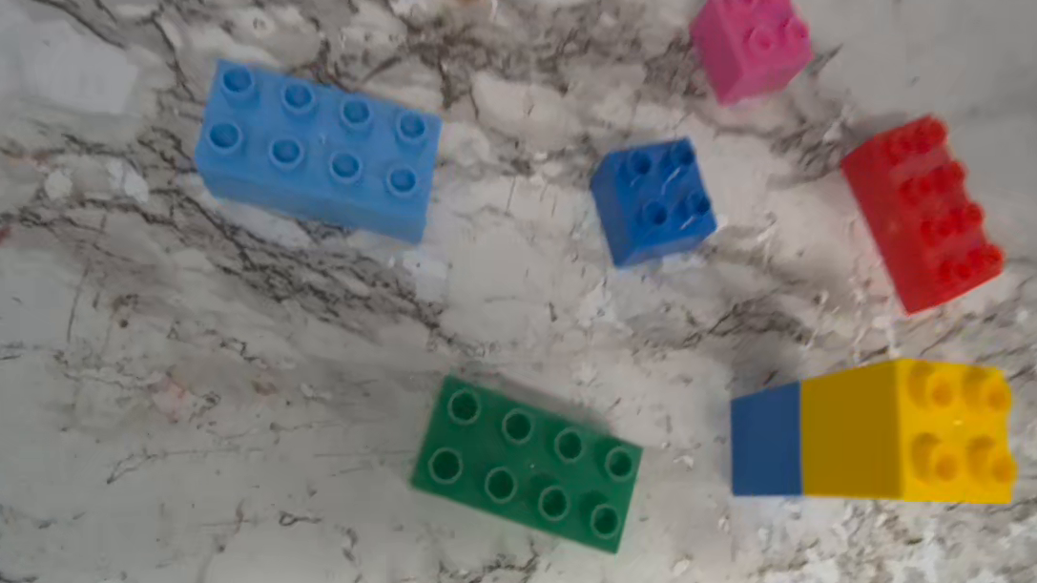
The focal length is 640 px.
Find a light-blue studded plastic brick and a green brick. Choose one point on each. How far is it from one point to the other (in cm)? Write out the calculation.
Light-blue studded plastic brick: pixel (305, 150), depth ≈ 18.6 cm
Green brick: pixel (509, 460), depth ≈ 18.8 cm
Gap across the image ≈ 10.3 cm
Depth gap = 18.8 − 18.6 = 0.2 cm
Total distance = √(gap across the image² + depth gap²) = √(10.3² + 0.2²) = 10.3 cm
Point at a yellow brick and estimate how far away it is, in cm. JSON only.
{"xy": [903, 427], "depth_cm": 15.3}
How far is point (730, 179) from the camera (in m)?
0.249
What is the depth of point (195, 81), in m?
0.204
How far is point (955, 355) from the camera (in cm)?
26.1
